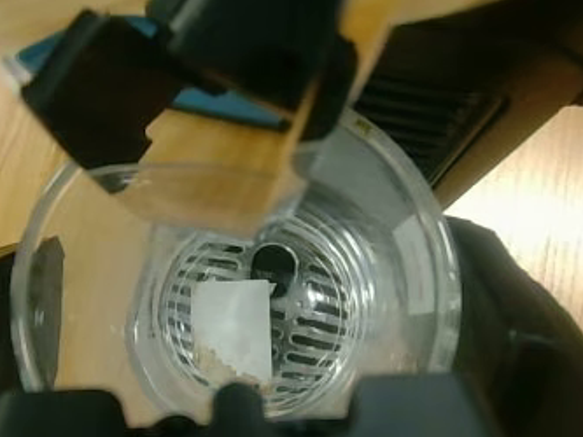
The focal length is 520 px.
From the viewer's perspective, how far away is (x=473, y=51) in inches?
2.79

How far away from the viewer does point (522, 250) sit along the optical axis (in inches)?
7.58

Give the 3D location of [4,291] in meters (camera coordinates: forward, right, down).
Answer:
(0.092, -0.054, 0.013)

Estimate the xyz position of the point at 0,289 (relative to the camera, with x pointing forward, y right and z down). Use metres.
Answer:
(0.091, -0.054, 0.013)

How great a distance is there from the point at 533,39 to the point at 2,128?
7.93 inches

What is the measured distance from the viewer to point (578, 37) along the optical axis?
6.5 cm

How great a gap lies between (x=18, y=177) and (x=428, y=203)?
6.62 inches

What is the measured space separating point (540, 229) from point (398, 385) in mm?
158

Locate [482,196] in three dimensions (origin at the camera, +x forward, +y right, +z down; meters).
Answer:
(0.197, 0.068, -0.007)

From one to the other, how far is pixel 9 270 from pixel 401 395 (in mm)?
78

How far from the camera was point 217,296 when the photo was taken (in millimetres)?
119

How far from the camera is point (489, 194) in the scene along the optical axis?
0.20 metres

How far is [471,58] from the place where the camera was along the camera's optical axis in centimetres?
7.2

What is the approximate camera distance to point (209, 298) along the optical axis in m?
0.12

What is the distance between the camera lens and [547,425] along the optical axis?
0.08 metres

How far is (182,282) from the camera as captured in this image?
11.8 centimetres
